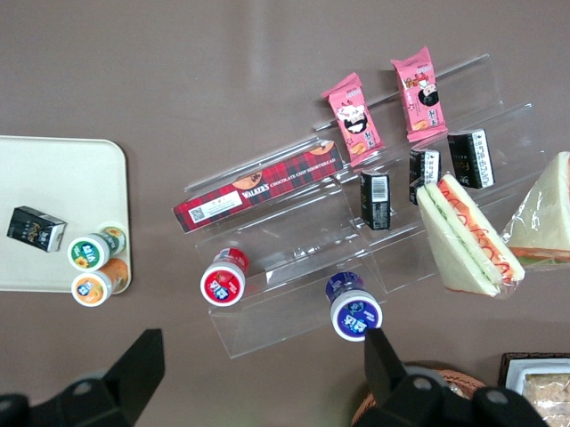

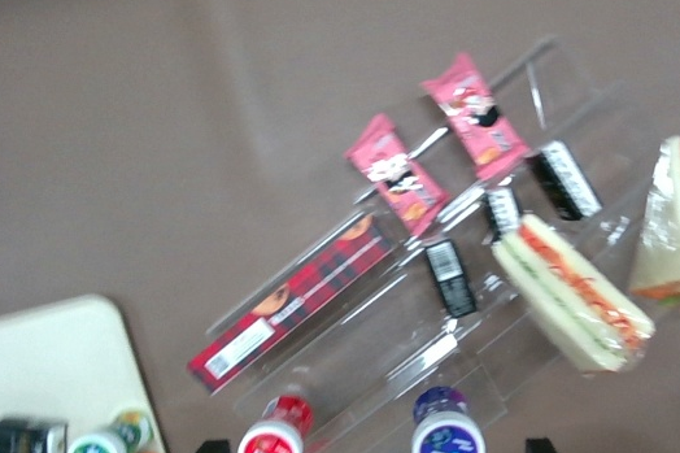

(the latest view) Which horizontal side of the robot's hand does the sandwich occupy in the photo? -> right
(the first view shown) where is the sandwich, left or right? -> right
